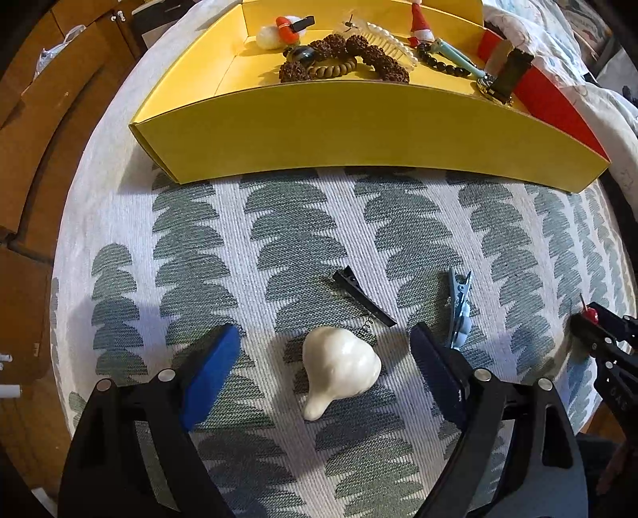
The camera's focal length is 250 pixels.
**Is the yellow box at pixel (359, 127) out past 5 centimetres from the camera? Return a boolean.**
True

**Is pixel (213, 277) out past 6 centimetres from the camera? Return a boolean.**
True

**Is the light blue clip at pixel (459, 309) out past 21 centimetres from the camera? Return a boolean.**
False

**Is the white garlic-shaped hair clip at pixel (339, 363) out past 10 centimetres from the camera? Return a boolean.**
False

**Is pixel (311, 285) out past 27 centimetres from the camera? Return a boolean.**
False

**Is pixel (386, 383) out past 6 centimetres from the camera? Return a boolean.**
True

